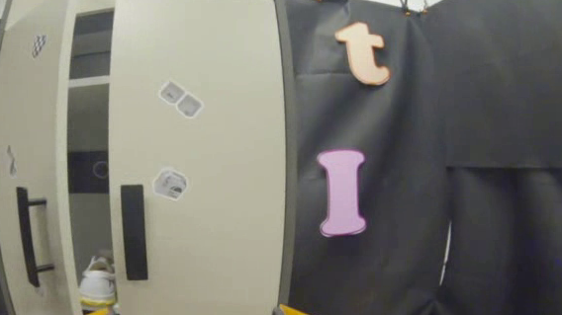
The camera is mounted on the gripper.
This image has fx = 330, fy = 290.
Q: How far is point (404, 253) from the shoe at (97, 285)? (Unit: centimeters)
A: 104.0 cm
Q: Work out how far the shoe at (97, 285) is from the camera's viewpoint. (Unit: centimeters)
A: 44.4 cm
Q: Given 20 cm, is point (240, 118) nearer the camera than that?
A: no
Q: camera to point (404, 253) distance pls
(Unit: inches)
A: 43.1 in
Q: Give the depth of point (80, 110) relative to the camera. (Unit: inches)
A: 25.8 in
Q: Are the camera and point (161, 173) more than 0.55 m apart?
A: no
